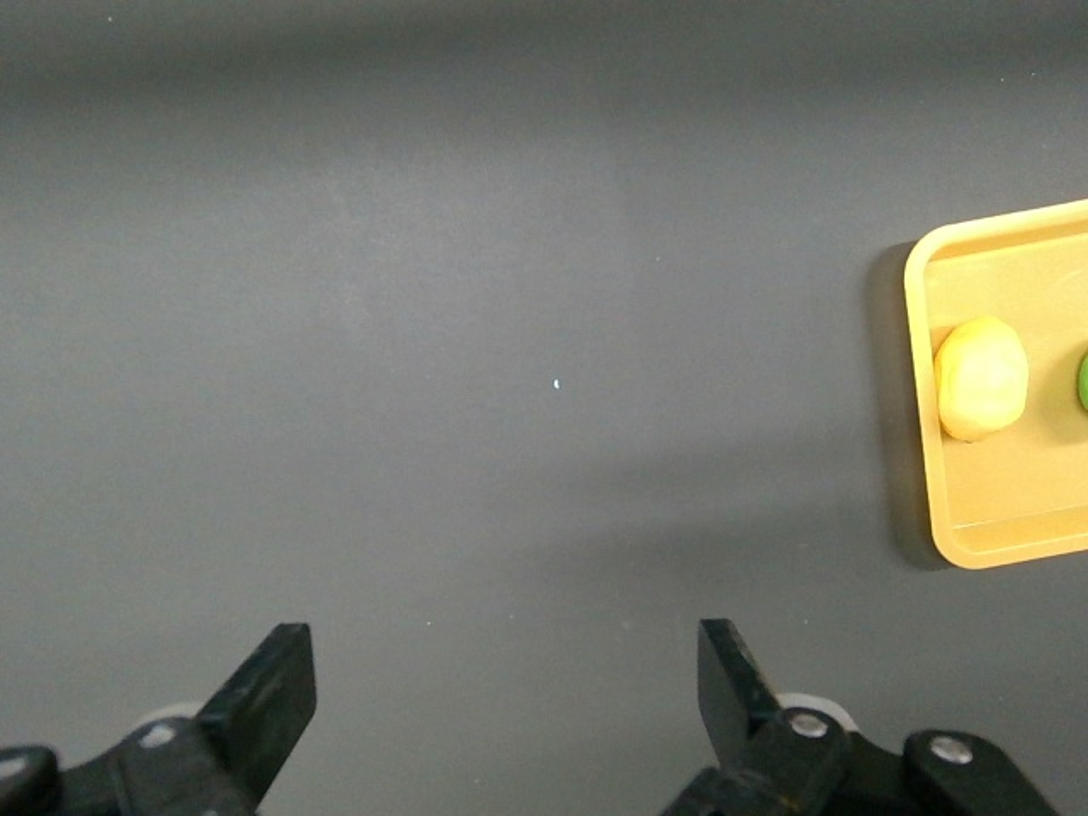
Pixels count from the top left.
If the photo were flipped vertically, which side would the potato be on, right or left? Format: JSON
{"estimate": "right"}
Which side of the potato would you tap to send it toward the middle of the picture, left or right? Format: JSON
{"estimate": "right"}
